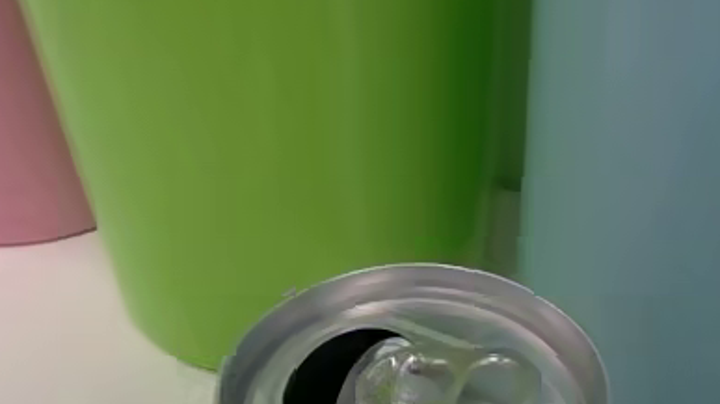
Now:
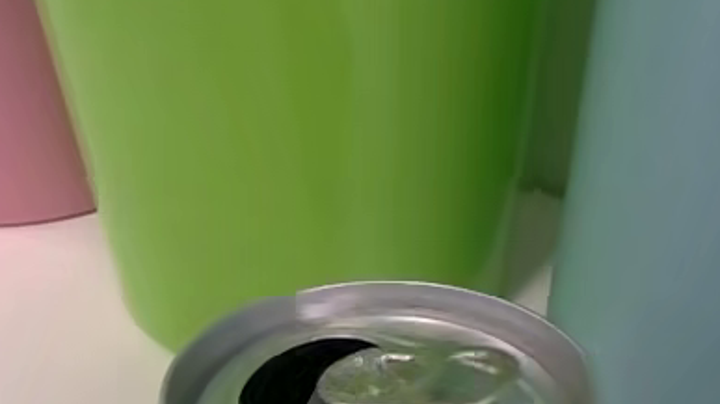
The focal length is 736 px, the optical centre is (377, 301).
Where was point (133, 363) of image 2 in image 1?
[134, 371]
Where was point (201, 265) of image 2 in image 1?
[195, 271]
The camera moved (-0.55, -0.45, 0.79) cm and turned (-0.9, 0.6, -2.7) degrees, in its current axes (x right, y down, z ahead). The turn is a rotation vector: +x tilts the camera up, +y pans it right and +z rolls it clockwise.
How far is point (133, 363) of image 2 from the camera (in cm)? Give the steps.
In image 1: (134, 371)
Lens distortion: small
With the camera's turn undone = (134, 371) rotated by (0.9, -0.6, 2.7) degrees = (123, 348)
Disparity in y = 348 − 363 = -15 px
Pixels from centre = 348 − 301 = 47 px
Depth = (focal length × move down − pixels from centre × move ahead) ÷ disparity = (736 × (-0.45) − 47 × 0.79) ÷ (-15) = (-331.2 − 37.13) ÷ (-15) = -368.33 ÷ (-15) = 24.6 cm
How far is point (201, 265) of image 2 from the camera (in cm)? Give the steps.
In image 1: (195, 271)
Lens distortion: small
With the camera's turn undone = (195, 271) rotated by (0.9, -0.6, 2.7) degrees = (189, 251)
Disparity in y = 251 − 265 = -14 px
Pixels from centre = 251 − 301 = -50 px
Depth = (focal length × move down − pixels from centre × move ahead) ÷ disparity = (736 × (-0.45) − (-50) × 0.79) ÷ (-14) = (-331.2 − (-39.5)) ÷ (-14) = -291.7 ÷ (-14) = 20.8 cm
